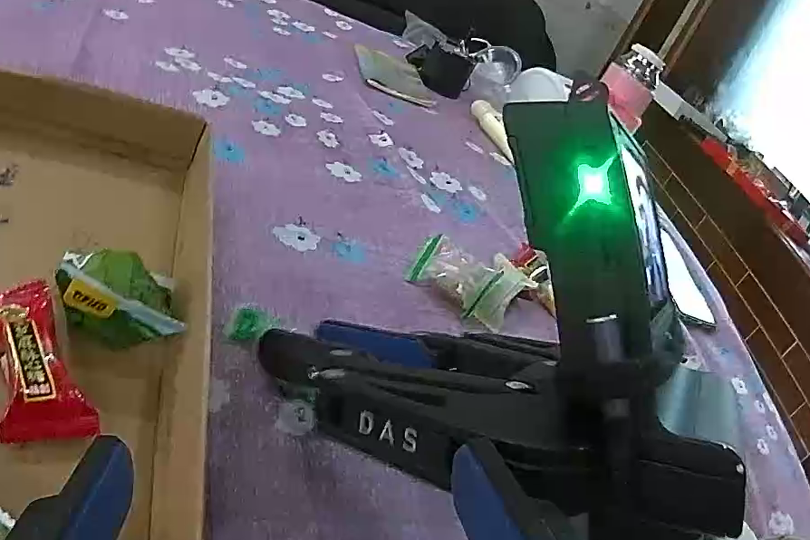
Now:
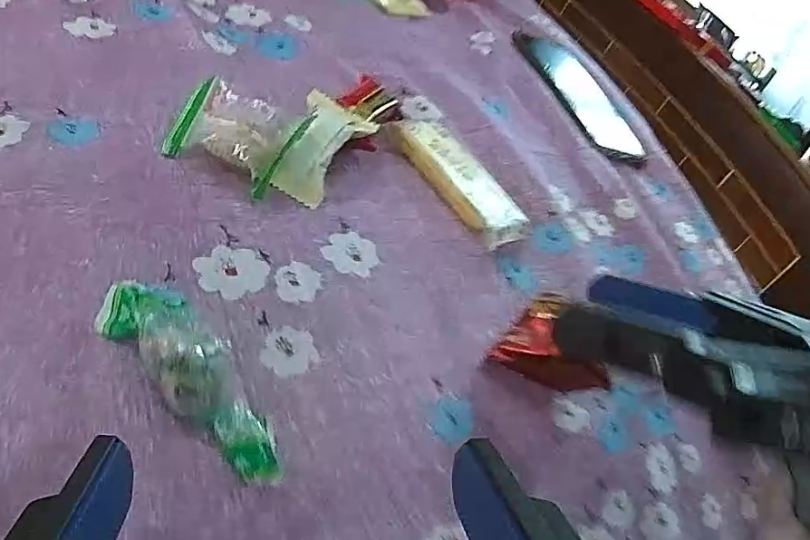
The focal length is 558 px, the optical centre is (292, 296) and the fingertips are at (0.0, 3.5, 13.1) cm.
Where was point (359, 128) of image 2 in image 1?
[527, 284]
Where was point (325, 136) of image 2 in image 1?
[508, 287]
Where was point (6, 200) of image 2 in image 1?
[314, 289]
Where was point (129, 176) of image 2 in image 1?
[386, 289]
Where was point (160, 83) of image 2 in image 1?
[398, 228]
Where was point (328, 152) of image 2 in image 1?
[508, 298]
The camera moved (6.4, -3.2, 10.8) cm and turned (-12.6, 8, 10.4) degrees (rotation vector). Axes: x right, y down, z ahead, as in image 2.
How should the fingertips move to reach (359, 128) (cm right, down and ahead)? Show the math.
Same point in image 1: (527, 284)
Lens distortion: too large to triangulate
Depth by eye ~ 23.4 cm
Right of the camera ~ 2.9 cm
Down from the camera ~ -7.3 cm
From the fingertips = (right, down, depth) - fingertips = (2.9, -7.3, 23.4) - (0.0, 3.5, 13.1) = (2.9, -10.8, 10.3) cm
Would the fingertips close on that exact spot? no
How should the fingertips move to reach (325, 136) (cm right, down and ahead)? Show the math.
Same point in image 1: (508, 287)
Lens distortion: too large to triangulate
Depth by eye ~ 22.3 cm
Right of the camera ~ 1.4 cm
Down from the camera ~ -6.6 cm
From the fingertips = (right, down, depth) - fingertips = (1.4, -6.6, 22.3) - (0.0, 3.5, 13.1) = (1.4, -10.1, 9.2) cm
Would the fingertips close on that exact spot? no
